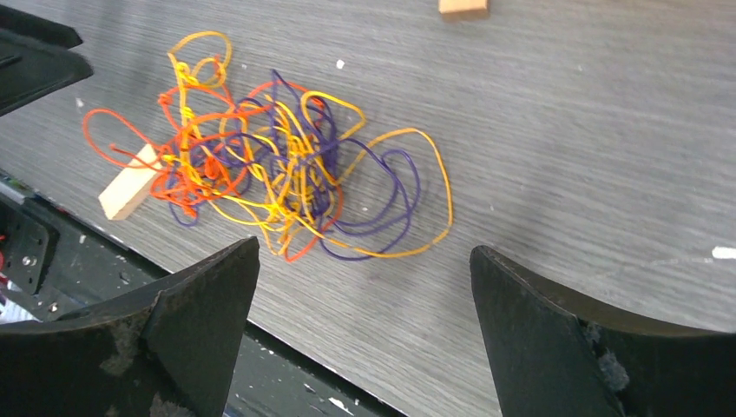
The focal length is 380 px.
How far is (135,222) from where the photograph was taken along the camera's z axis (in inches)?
12.56

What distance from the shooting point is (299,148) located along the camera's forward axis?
0.238m

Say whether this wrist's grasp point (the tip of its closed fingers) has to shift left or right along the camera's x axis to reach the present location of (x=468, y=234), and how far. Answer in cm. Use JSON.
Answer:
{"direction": "right", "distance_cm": 5.9}

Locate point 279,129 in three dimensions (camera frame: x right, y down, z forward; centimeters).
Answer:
(-6.1, -5.4, 25.1)

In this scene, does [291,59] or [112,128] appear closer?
[291,59]

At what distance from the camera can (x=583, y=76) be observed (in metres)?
0.192

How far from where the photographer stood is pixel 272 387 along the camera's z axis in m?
0.261

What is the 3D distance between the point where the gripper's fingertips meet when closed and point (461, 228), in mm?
85

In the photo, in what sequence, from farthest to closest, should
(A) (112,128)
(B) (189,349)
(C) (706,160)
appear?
(A) (112,128) > (C) (706,160) > (B) (189,349)

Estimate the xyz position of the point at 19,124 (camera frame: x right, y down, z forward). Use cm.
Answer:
(-36.9, -9.0, 39.1)

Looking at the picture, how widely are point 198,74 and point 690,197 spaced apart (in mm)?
326

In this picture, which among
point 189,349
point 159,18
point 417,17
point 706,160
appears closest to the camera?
point 189,349

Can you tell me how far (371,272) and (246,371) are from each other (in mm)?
124

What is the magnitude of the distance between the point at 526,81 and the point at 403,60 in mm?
73

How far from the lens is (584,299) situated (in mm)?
91

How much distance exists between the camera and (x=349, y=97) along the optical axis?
0.797 feet

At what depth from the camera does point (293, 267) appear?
0.257m

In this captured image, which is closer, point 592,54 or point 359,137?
point 592,54

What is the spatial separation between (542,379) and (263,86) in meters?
0.242

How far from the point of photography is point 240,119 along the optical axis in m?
0.273

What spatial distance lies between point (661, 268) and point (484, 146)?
0.104m

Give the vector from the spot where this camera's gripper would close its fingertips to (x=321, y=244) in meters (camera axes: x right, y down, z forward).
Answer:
(-0.029, 0.006, 0.099)

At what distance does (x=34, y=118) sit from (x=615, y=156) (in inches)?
20.11

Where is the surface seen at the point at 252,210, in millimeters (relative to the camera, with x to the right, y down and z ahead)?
(-85, 1, 271)

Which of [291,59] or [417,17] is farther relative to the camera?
[291,59]

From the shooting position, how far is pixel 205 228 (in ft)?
0.947

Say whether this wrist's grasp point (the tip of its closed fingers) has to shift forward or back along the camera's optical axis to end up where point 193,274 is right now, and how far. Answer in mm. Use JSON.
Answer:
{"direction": "back", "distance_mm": 45}
